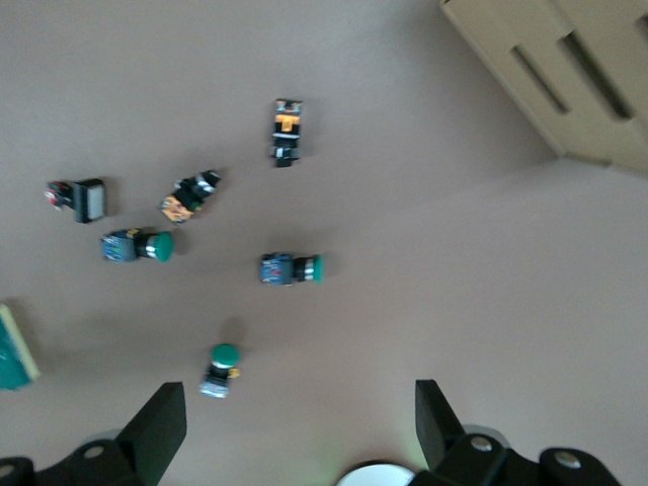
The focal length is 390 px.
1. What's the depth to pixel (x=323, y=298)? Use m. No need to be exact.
0.55 metres.
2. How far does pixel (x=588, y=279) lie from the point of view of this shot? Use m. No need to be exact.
0.55 metres.
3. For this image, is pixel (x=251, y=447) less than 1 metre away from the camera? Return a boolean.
True
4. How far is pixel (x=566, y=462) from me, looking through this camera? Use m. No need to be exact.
0.09 metres.
